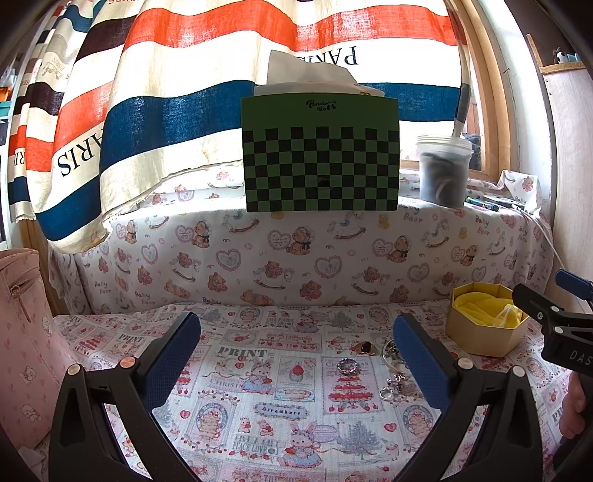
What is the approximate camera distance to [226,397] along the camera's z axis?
0.542 feet

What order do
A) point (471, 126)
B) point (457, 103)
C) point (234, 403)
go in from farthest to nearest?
1. point (471, 126)
2. point (457, 103)
3. point (234, 403)

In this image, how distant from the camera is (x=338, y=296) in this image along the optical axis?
0.31m

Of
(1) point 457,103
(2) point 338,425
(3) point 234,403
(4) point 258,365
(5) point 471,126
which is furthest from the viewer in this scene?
(5) point 471,126

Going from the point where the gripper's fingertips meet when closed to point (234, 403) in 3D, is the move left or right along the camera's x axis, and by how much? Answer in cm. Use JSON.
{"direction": "left", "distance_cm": 5.3}

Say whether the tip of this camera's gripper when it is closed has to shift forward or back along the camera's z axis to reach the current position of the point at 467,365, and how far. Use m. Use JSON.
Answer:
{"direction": "back", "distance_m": 0.075}

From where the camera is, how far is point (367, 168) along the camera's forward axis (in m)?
0.23

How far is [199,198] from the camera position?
368 millimetres

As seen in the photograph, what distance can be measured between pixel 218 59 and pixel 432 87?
0.979 feet

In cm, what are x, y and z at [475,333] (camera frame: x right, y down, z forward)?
(19.8, 9.4, 17.9)

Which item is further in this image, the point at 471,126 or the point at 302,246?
the point at 471,126

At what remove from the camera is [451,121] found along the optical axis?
10.21 inches

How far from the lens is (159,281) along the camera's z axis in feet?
1.02

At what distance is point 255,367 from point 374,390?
4.59 inches

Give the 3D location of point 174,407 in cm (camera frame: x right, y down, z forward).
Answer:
(-10.8, 14.3, 14.6)

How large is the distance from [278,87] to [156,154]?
157 millimetres

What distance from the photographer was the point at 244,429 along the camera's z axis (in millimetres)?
133

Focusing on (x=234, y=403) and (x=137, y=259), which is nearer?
(x=234, y=403)

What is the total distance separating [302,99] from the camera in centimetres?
20.0

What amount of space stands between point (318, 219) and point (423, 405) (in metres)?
0.23

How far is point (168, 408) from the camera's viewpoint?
143 mm

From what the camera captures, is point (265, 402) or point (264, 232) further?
point (264, 232)

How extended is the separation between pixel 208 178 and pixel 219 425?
0.36m

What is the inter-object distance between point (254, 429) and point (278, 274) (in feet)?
0.64

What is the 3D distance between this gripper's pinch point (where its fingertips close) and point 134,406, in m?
0.10

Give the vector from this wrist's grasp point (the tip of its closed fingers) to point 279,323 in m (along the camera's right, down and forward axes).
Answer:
(-0.019, 0.059, 0.143)

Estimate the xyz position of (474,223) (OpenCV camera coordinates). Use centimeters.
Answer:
(25.9, -3.6, 25.3)
